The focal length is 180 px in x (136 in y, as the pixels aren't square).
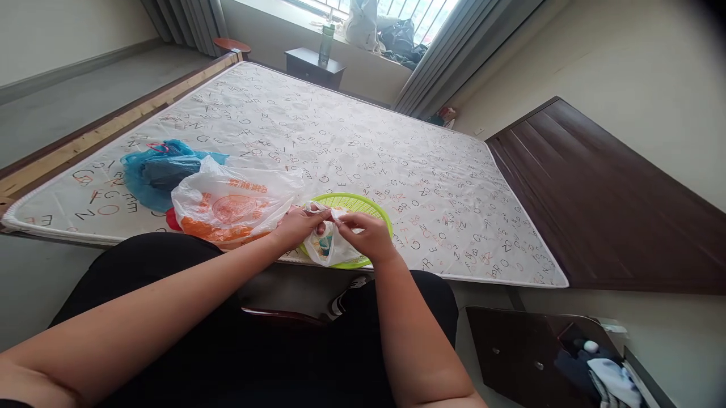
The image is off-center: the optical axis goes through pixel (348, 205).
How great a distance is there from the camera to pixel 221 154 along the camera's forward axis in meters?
0.643

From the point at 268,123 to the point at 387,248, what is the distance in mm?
967

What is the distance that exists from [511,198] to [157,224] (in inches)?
72.58

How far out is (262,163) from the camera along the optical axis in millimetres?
722

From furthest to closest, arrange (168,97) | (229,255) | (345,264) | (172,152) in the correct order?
(168,97)
(172,152)
(345,264)
(229,255)

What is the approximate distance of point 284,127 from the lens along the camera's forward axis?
89.6 centimetres

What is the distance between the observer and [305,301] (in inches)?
32.20

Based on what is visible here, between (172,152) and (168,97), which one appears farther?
(168,97)

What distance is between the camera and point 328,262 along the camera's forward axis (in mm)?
324

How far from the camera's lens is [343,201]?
51.1cm

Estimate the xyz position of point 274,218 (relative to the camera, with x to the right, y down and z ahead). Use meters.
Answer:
(-0.217, 0.052, 0.513)

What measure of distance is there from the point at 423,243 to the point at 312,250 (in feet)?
1.908

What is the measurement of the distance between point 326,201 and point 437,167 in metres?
0.939

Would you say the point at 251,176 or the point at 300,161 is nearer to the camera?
the point at 251,176

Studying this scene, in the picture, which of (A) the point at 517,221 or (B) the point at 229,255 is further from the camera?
(A) the point at 517,221

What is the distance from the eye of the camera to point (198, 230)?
46.1cm

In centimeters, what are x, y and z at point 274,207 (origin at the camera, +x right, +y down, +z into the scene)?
(-22.4, 1.3, 53.3)

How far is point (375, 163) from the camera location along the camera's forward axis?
955 mm

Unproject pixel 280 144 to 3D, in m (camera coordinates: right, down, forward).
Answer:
(-0.315, -0.371, 0.818)

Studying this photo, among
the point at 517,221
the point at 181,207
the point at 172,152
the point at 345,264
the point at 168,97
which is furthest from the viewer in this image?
the point at 517,221

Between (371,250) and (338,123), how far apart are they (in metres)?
1.068

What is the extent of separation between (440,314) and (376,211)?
337 millimetres

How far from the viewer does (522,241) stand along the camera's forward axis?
0.995 m
